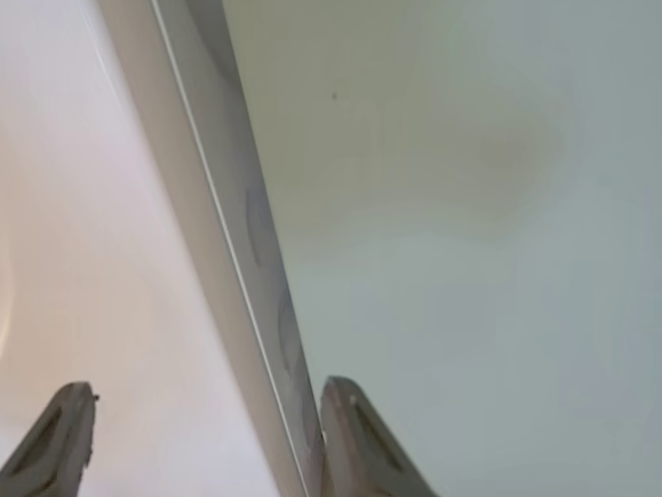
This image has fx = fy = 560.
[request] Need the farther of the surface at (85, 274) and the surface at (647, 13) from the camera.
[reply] the surface at (85, 274)
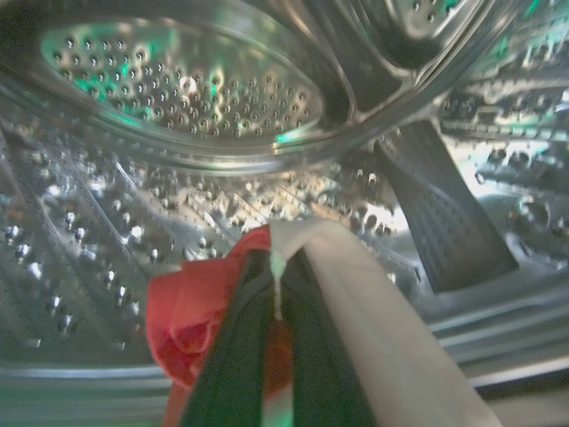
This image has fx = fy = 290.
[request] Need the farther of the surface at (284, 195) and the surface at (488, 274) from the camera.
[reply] the surface at (284, 195)
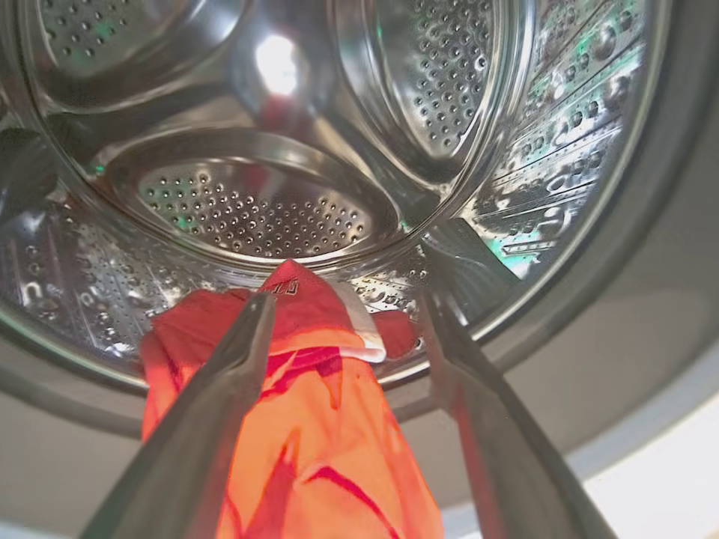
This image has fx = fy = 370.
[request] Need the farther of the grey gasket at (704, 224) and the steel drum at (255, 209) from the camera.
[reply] the steel drum
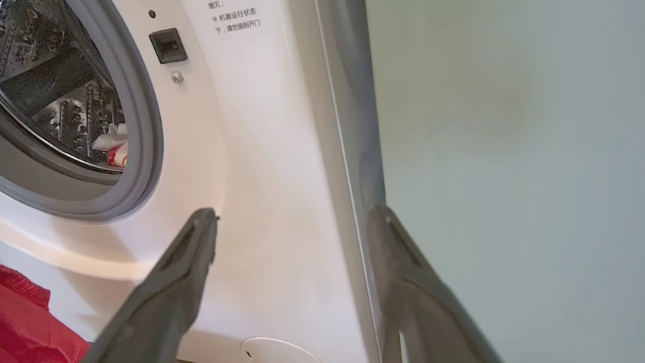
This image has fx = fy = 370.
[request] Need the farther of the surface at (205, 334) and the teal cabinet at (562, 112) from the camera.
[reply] the surface at (205, 334)
